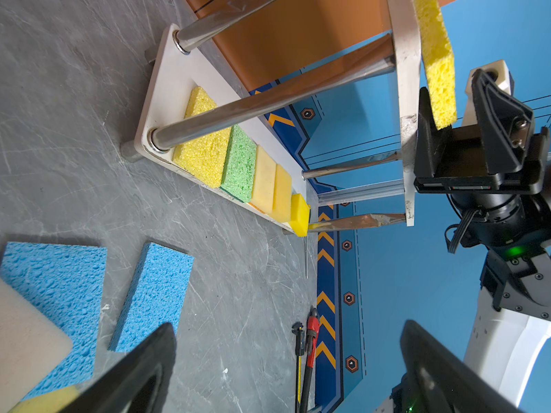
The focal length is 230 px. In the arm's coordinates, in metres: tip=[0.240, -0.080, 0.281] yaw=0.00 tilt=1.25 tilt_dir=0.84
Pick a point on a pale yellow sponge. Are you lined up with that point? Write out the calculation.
Pale yellow sponge: pixel (280, 214)
Where the gripper would land if lowered vertically: (38, 312)
Error right in the picture ≈ 0.333 m
Error up in the picture ≈ 0.156 m
Picture right, in the arm's axes = (cos(yaw), sin(yaw)) = (cos(0.00), sin(0.00)) = (1.000, 0.000)
Picture up, in the arm's axes = (-sin(yaw), cos(yaw)) = (0.000, 1.000)
Move = error right × picture right + error up × picture up = 0.333 × (1.000, 0.000) + 0.156 × (0.000, 1.000) = (0.333, 0.156) m
Target = tip + move = (0.240, -0.080) + (0.333, 0.156) = (0.573, 0.076) m
Length of the move = √(0.333² + 0.156²) = 0.368 m
Lined up (within 0.02 m)? 0.368 ≥ 0.02, so no
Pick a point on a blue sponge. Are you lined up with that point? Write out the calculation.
Blue sponge: pixel (156, 294)
Where the gripper would land if lowered vertically: (38, 312)
Error right in the picture ≈ 0.126 m
Error up in the picture ≈ 0.008 m
Picture right, in the arm's axes = (cos(yaw), sin(yaw)) = (cos(0.00), sin(0.00)) = (1.000, 0.000)
Picture up, in the arm's axes = (-sin(yaw), cos(yaw)) = (0.000, 1.000)
Move = error right × picture right + error up × picture up = 0.126 × (1.000, 0.000) + 0.008 × (0.000, 1.000) = (0.126, 0.008) m
Target = tip + move = (0.240, -0.080) + (0.126, 0.008) = (0.366, -0.072) m
Length of the move = √(0.126² + 0.008²) = 0.126 m
Lined up (within 0.02 m)? 0.126 ≥ 0.02, so no
